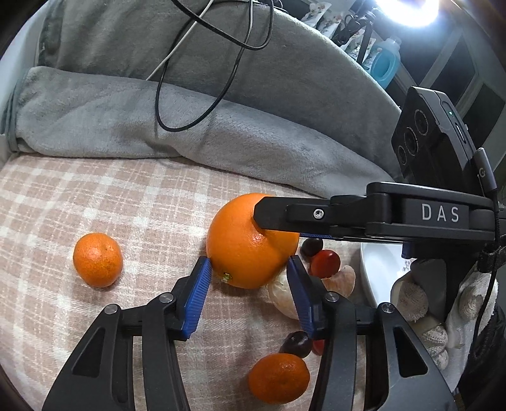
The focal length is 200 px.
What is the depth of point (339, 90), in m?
0.202
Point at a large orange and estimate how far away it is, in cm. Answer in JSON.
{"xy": [246, 254], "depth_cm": 11.0}
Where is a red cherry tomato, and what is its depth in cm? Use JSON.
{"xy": [325, 263], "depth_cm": 17.4}
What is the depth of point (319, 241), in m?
0.193
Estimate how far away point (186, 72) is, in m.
0.168
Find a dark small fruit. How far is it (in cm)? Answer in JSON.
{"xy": [297, 344], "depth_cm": 11.8}
